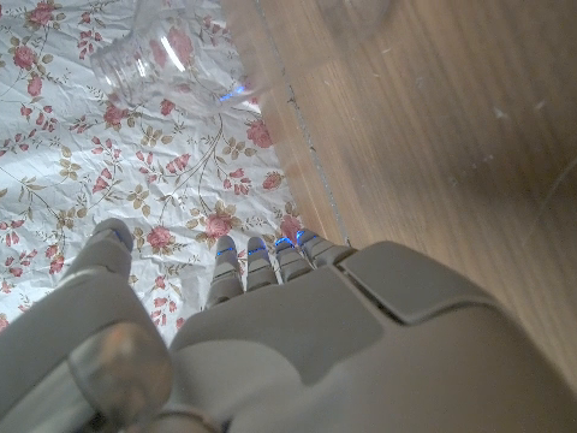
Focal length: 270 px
> Tell me which of the spot at pixel 58,23 and the spot at pixel 483,221 sits nearer to the lens.
The spot at pixel 483,221
> For this image, determine the depth of the spot at pixel 415,66. Roughly is fine. Write numbers in words.
Thirteen centimetres
> How much deeper does the spot at pixel 555,356 sit in the image than the spot at pixel 501,88? Roughly is fine. Write numbers in words.
Two centimetres
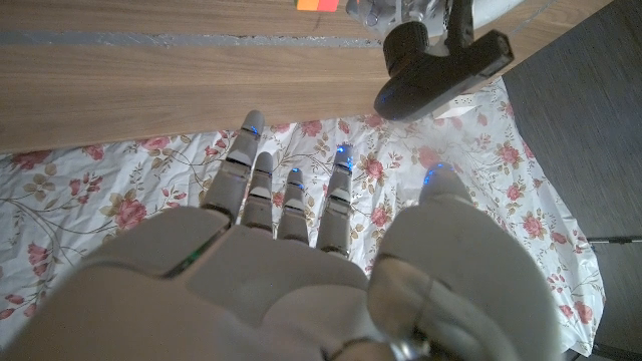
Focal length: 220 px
> Tell me which of the spot at pixel 315,187 and the spot at pixel 255,39 sits nearer to the lens.
The spot at pixel 255,39
> For this image, determine the depth of the spot at pixel 527,107. Roughly is fine. Write numbers in words.
One hundred fifty-nine centimetres
